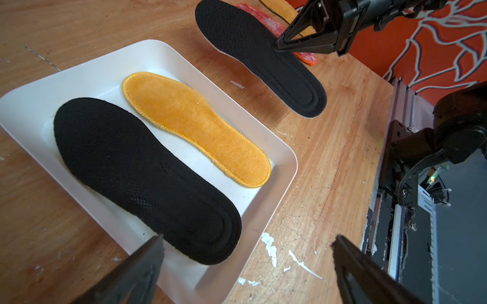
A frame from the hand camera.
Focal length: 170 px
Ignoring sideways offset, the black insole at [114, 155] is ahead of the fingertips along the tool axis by 9.4 cm.
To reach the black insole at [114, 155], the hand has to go left.
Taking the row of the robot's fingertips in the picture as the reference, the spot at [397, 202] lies above it.
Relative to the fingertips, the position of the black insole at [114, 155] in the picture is higher.
